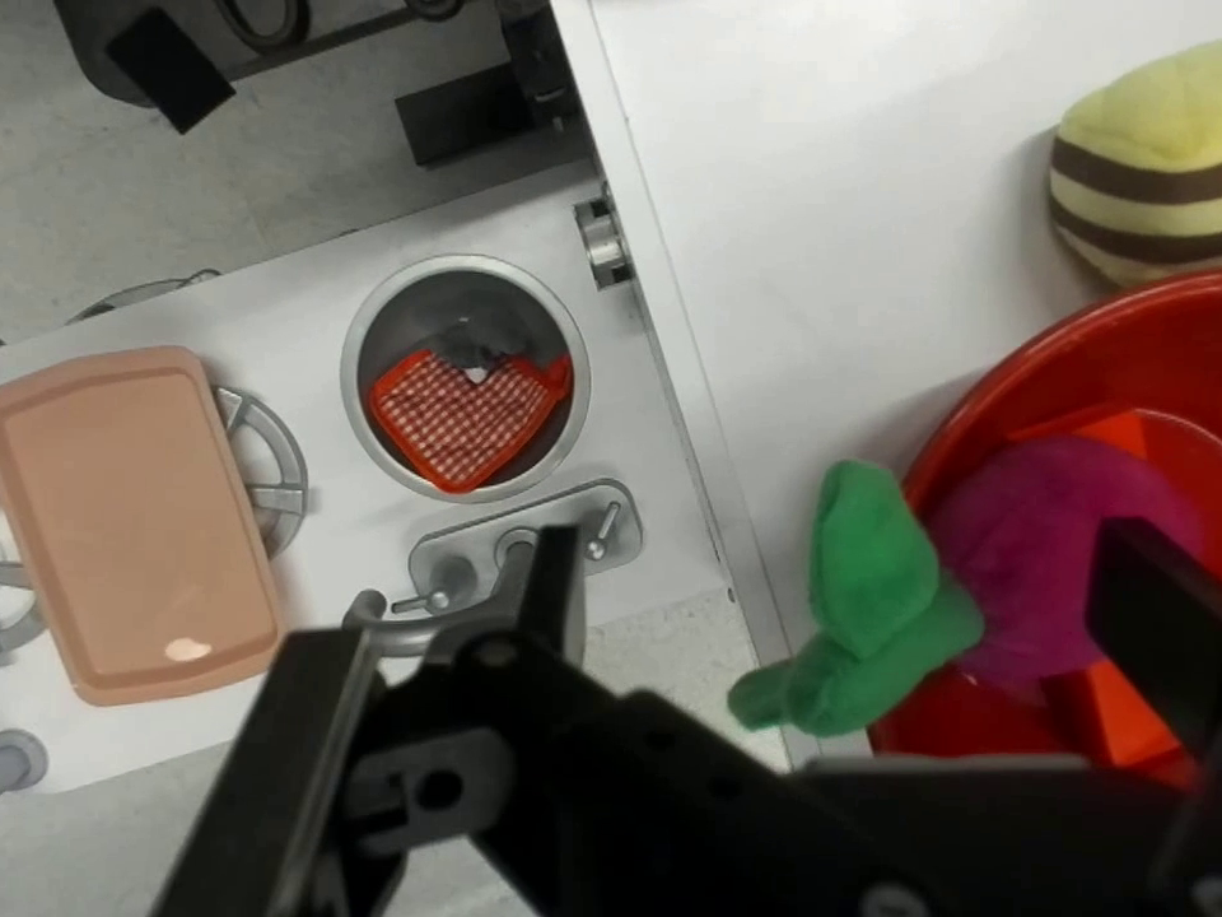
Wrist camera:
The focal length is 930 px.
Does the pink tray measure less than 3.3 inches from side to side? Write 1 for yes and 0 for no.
0
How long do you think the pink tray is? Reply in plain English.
Tip to tip, the pink tray measures about 8.9 inches.
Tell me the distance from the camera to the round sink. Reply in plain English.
From the viewpoint of this photo, the round sink is 24.0 inches away.
